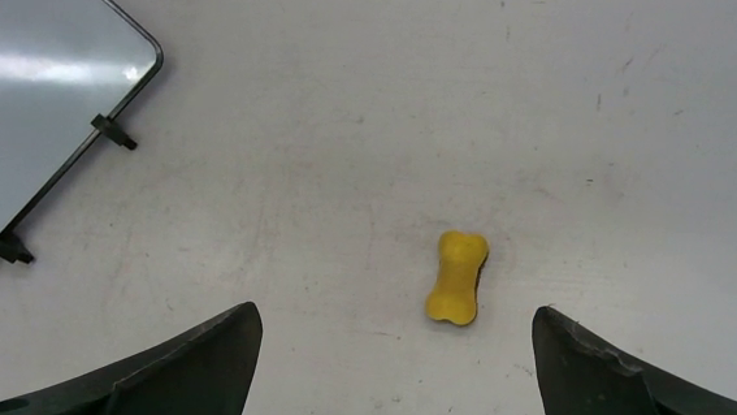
Is the small yellow bone-shaped eraser less than 48 centimetres from the gripper's fingertips? Answer yes or no.
Answer: Yes.
